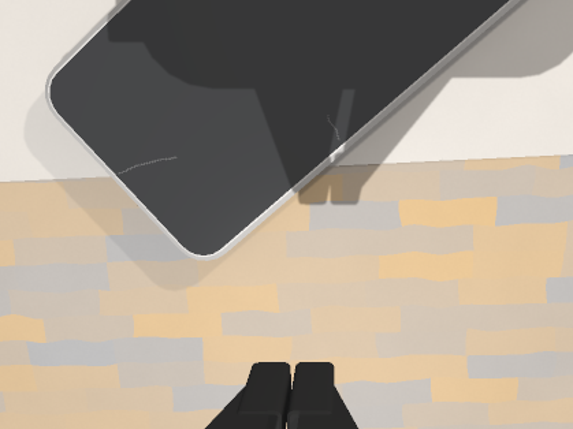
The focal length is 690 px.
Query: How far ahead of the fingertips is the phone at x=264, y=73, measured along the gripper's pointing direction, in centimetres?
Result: 6.3 centimetres.
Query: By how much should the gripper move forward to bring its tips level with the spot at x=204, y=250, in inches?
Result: 2.5 inches.
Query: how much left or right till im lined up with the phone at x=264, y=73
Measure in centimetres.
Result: Left: 1.1 centimetres.
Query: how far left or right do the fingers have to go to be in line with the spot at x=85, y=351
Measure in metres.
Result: Left: 0.072 metres.
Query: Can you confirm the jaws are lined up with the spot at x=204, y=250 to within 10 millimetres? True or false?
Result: False.
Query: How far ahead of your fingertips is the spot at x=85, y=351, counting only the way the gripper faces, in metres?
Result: 0.075 metres.
